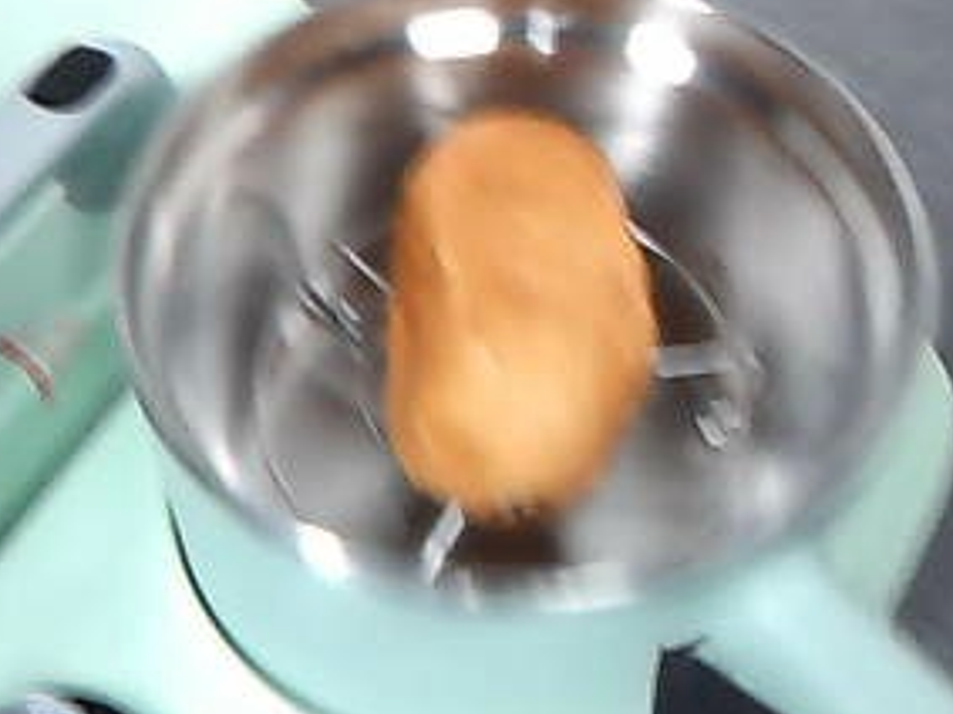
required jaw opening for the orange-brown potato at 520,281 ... 5.3 cm
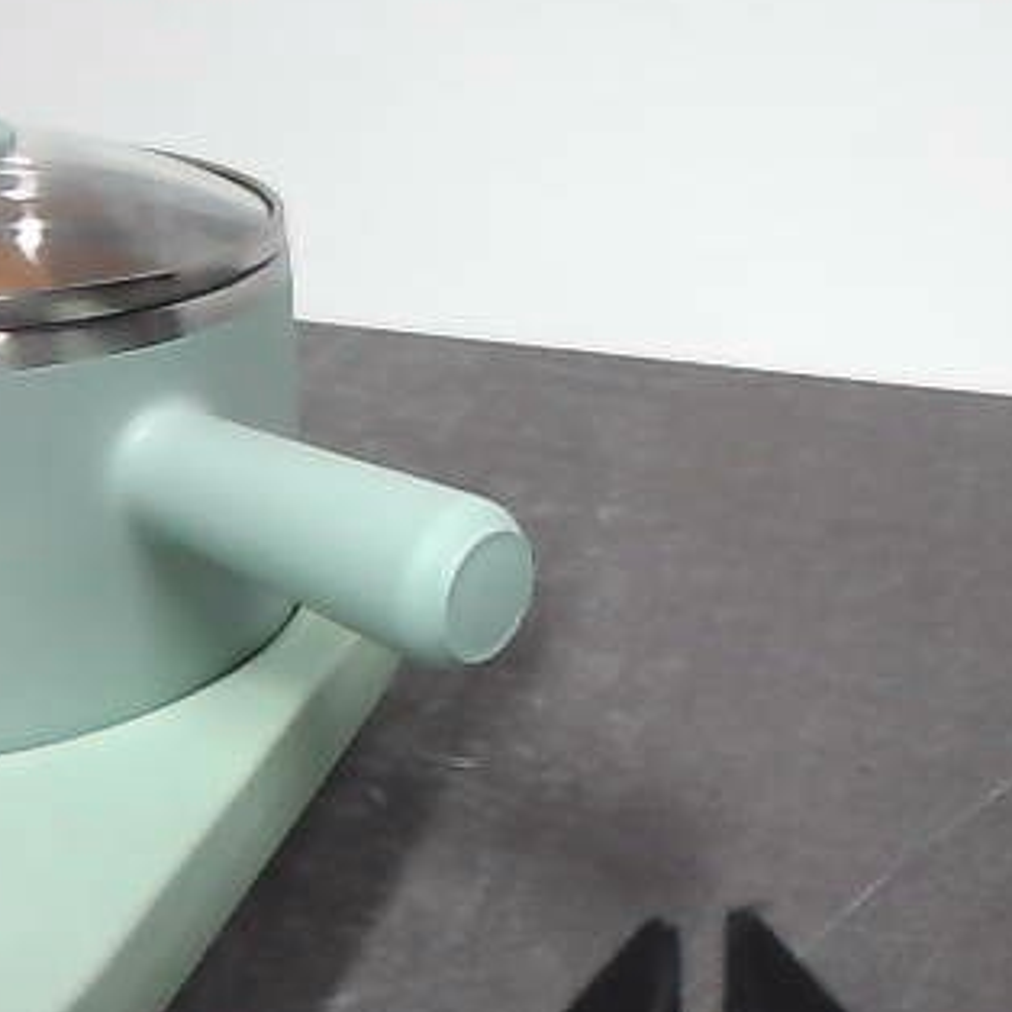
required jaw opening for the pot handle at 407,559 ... 2.7 cm
